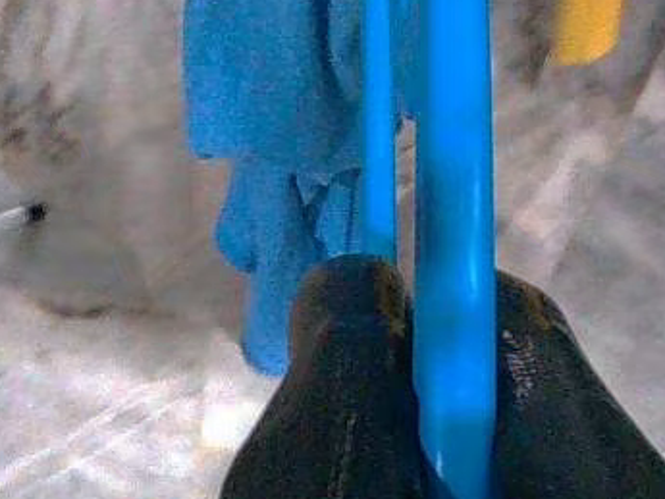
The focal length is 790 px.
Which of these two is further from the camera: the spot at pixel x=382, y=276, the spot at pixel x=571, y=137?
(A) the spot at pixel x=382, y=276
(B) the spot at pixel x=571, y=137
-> (B) the spot at pixel x=571, y=137
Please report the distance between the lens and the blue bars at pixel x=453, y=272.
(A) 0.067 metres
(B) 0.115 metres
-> (A) 0.067 metres
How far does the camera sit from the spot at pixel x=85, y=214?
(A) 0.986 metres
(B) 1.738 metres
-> (A) 0.986 metres
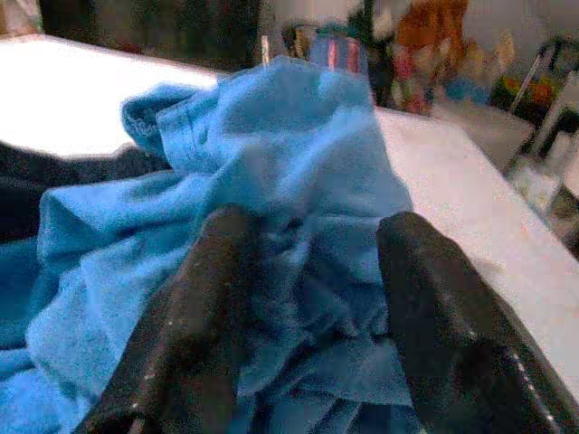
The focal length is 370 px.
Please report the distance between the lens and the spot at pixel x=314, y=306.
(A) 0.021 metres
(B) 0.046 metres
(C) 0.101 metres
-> (C) 0.101 metres
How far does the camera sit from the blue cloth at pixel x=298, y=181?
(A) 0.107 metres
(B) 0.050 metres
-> (A) 0.107 metres
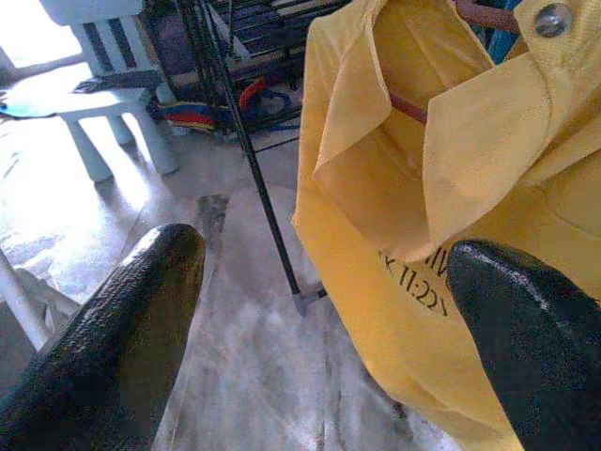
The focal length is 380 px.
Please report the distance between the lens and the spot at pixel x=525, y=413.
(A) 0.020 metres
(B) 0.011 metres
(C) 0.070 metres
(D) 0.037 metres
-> (C) 0.070 metres
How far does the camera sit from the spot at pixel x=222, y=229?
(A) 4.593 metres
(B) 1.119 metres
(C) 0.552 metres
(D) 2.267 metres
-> (B) 1.119 metres
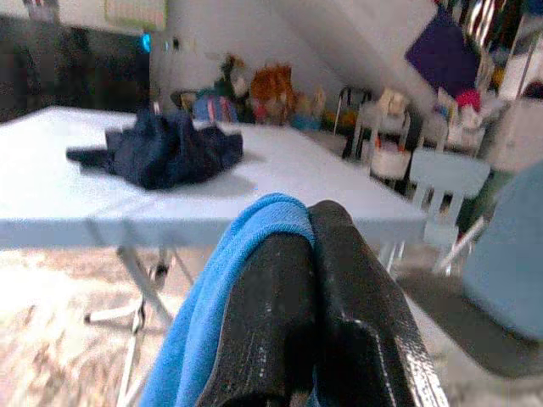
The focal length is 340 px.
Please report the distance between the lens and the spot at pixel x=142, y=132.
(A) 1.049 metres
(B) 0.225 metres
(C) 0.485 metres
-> (C) 0.485 metres
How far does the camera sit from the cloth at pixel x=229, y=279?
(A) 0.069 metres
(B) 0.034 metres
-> (A) 0.069 metres
